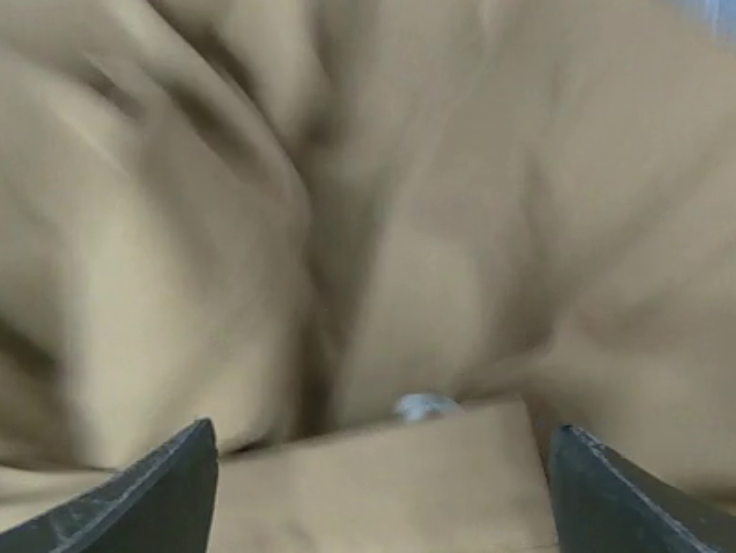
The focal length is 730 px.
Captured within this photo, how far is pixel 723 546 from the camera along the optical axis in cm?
8.1

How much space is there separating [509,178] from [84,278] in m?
0.145

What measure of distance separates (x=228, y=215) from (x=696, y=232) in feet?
0.500

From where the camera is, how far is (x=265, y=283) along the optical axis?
0.222 m

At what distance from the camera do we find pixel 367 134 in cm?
26.8

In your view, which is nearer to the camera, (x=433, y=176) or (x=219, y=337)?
(x=219, y=337)

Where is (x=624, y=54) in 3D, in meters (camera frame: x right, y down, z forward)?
(0.085, -0.073, 0.243)

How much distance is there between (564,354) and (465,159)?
78 mm

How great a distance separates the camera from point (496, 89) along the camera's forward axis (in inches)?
10.20

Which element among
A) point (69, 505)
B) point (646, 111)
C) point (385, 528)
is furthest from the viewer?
point (646, 111)

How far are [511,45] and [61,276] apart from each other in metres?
0.174

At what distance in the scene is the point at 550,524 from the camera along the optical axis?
211mm

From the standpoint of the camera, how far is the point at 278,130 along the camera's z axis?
266 mm

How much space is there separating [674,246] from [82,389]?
0.199 meters

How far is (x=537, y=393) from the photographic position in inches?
9.25

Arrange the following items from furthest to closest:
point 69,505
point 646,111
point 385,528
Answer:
point 646,111 → point 385,528 → point 69,505

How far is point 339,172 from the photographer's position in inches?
10.56

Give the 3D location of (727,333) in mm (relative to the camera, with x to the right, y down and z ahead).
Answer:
(115, 18, 226)

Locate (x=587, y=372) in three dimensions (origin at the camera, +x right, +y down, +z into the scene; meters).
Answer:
(0.071, 0.031, 0.229)

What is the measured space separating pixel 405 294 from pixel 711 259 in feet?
0.338

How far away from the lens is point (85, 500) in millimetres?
103

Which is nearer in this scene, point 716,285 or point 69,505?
point 69,505
